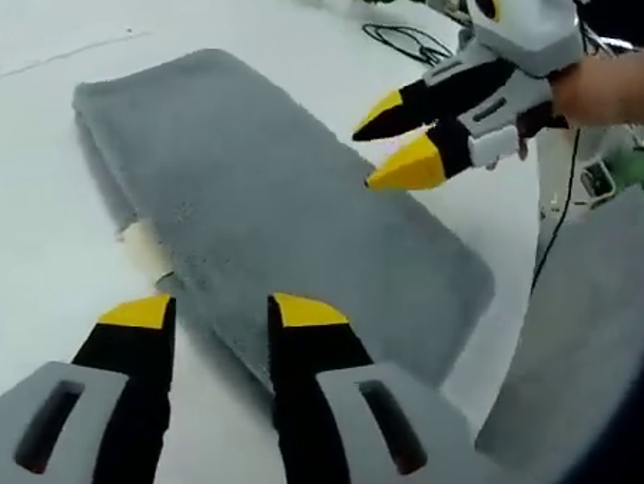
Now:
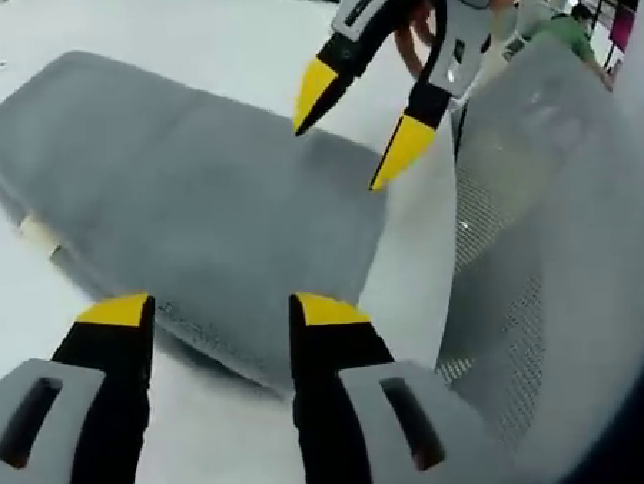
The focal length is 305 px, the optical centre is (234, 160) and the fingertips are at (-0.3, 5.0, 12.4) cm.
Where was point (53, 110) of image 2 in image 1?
[185, 105]
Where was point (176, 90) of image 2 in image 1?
[312, 125]
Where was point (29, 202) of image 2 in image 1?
[137, 198]
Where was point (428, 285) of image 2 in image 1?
[483, 390]
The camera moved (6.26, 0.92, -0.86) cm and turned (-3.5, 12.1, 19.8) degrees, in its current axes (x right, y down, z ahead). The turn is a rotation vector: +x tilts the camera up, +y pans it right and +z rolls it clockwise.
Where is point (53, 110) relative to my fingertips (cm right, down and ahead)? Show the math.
Same point in image 1: (185, 105)
Lens distortion: too large to triangulate
Estimated depth ~ 26.7 cm
Right of the camera ~ -18.3 cm
Down from the camera ~ -5.0 cm
Offset = (right, down, depth) - fingertips = (-18.3, -5.0, 26.7) - (-0.3, 5.0, 12.4) = (-18.0, -10.0, 14.3) cm
Between the fingers? no
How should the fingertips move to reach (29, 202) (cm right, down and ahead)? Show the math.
Same point in image 1: (137, 198)
Lens distortion: too large to triangulate
Estimated depth ~ 19.2 cm
Right of the camera ~ -15.6 cm
Down from the camera ~ 3.2 cm
Offset = (right, down, depth) - fingertips = (-15.6, 3.2, 19.2) - (-0.3, 5.0, 12.4) = (-15.3, -1.8, 6.8) cm
Between the fingers? no
